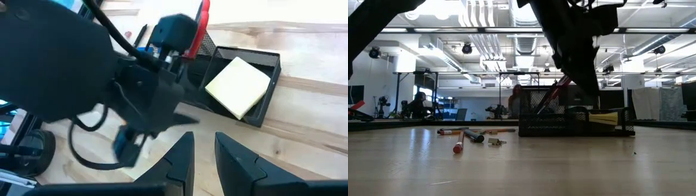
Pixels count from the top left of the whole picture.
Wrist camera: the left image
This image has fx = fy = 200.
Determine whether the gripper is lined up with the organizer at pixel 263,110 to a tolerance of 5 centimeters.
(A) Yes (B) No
(B) No
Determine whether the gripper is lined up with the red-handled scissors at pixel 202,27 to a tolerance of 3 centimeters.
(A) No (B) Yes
(A) No
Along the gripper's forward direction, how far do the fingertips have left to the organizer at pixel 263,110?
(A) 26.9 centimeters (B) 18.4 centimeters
(B) 18.4 centimeters
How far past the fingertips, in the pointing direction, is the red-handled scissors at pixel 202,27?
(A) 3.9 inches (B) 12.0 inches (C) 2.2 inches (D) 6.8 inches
(D) 6.8 inches
